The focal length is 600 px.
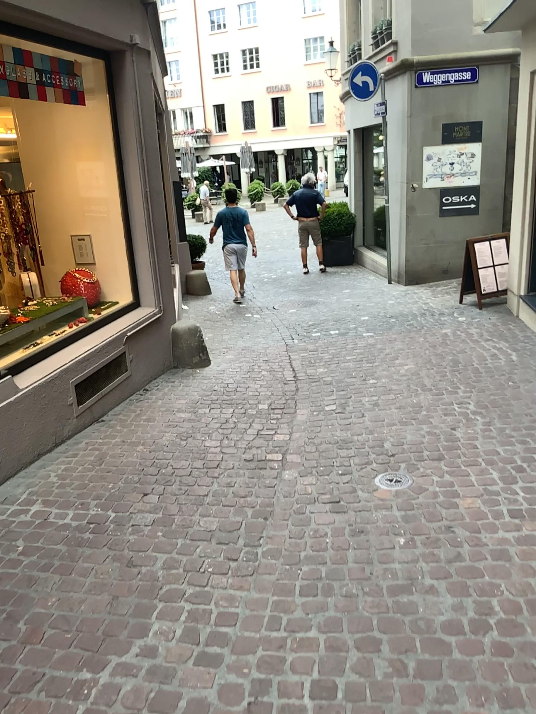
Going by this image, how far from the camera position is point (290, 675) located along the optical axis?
2.01 metres

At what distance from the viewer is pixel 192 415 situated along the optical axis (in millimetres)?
4477

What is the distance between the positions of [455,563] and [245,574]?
893 mm

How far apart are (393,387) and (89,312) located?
2.55 metres

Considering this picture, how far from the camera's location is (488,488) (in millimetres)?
3129

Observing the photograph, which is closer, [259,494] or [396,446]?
[259,494]

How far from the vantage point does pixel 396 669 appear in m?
1.99

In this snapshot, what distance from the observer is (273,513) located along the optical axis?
3061 millimetres

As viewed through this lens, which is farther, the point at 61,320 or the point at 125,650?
the point at 61,320

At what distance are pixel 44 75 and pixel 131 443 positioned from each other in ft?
8.21

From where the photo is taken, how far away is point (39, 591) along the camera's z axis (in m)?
2.48

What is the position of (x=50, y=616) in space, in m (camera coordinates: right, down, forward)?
(-0.85, 1.05, 2.34)

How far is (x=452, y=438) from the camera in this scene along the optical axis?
3820 millimetres

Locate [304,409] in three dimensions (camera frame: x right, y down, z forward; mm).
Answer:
(283, 461, 4504)

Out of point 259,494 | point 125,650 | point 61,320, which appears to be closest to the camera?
point 125,650

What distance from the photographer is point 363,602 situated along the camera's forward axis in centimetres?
233

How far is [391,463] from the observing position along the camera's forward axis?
139 inches

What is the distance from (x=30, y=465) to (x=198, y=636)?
1864 mm

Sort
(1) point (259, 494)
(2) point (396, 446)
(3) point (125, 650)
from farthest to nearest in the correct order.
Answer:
1. (2) point (396, 446)
2. (1) point (259, 494)
3. (3) point (125, 650)

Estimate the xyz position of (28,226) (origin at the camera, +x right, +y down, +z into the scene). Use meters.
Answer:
(-1.89, -0.98, 4.72)

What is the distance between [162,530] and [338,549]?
0.86 meters

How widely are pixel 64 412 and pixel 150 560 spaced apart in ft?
5.28
